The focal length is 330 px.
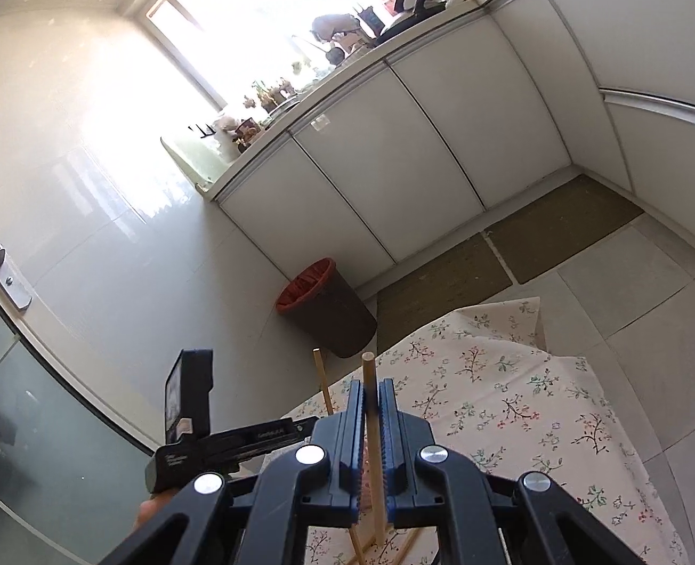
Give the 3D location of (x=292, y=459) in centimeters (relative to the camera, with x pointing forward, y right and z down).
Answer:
(7.7, -1.5, 4.6)

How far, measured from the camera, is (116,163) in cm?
83.5

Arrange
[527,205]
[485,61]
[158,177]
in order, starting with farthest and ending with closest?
[527,205] > [158,177] > [485,61]

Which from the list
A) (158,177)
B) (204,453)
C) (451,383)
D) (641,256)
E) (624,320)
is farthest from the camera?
(158,177)

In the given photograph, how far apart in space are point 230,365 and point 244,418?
0.16 m

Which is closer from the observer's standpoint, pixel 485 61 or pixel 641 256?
pixel 641 256

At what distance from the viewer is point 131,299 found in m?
0.71

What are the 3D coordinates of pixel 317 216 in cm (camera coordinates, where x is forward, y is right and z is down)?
(120.2, -11.1, -24.6)

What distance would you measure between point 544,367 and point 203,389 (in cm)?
39.4

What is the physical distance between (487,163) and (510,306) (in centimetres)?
69.8

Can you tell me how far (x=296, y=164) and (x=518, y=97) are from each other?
80.5 centimetres

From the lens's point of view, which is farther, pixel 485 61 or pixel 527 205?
pixel 527 205

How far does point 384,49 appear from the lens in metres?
0.85

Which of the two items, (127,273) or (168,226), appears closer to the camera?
(127,273)

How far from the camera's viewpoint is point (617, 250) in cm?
67.2

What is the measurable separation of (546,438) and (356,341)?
894 mm

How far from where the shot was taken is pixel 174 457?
181 mm

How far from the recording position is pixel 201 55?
142.7 centimetres

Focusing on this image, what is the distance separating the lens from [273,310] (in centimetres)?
118.2

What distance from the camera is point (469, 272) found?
3.513 feet

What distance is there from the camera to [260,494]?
63 millimetres

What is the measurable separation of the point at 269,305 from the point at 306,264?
24.1 centimetres

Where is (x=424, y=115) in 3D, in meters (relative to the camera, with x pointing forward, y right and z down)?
(0.966, 0.242, -0.555)
